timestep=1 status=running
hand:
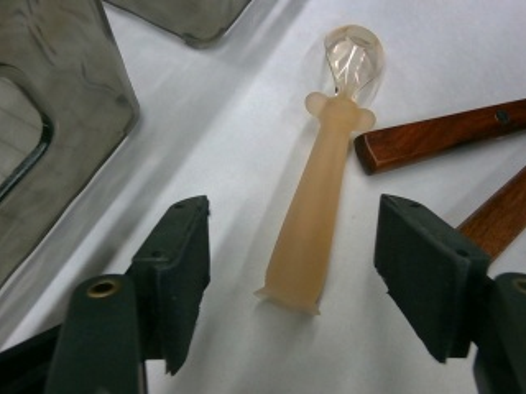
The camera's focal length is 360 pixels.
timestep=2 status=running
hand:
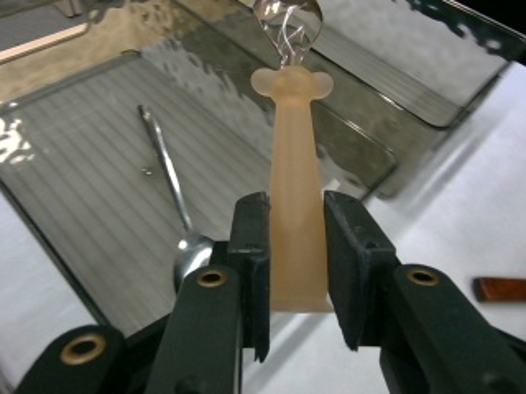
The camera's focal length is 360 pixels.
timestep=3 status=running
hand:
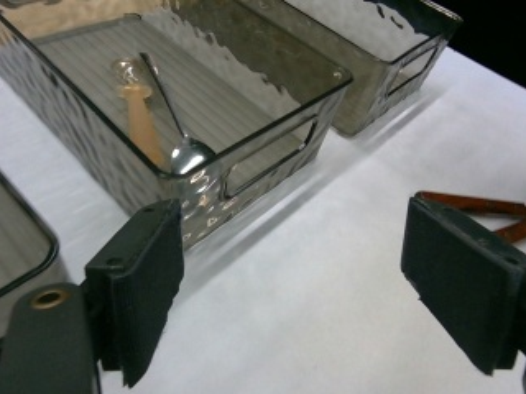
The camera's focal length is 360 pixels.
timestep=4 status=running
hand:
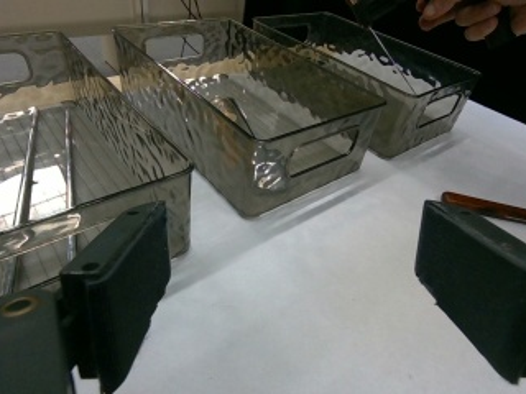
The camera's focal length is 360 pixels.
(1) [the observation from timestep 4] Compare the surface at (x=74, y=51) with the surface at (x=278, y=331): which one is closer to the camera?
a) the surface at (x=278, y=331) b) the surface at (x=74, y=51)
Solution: a) the surface at (x=278, y=331)
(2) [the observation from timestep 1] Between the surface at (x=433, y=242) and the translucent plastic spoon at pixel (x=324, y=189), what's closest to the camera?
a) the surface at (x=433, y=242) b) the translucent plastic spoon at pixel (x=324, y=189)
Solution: a) the surface at (x=433, y=242)
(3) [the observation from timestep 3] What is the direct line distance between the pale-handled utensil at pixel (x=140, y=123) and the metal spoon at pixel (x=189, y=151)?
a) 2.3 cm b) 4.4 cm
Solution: b) 4.4 cm
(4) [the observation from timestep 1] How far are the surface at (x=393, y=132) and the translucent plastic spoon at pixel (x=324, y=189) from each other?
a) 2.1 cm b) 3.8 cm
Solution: b) 3.8 cm
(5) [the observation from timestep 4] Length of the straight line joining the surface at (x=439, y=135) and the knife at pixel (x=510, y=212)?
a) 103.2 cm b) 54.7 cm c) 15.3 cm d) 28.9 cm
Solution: c) 15.3 cm
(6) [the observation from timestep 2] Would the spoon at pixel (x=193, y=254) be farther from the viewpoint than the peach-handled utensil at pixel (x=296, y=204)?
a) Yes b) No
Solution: a) Yes
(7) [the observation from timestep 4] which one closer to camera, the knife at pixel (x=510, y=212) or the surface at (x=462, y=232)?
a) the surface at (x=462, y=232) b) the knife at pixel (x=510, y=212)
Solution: a) the surface at (x=462, y=232)
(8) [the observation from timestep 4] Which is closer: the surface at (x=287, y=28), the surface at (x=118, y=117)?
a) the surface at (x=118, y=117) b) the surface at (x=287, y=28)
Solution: a) the surface at (x=118, y=117)
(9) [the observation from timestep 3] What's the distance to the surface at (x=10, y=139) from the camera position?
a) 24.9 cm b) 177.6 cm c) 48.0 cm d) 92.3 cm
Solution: a) 24.9 cm
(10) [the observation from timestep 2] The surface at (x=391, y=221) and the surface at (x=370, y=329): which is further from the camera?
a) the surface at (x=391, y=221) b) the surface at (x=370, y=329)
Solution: a) the surface at (x=391, y=221)
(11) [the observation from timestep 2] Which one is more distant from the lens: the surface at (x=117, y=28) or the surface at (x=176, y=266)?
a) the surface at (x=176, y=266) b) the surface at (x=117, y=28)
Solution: b) the surface at (x=117, y=28)
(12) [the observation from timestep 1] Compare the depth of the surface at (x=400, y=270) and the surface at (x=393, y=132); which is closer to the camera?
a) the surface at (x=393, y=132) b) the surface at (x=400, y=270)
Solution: b) the surface at (x=400, y=270)
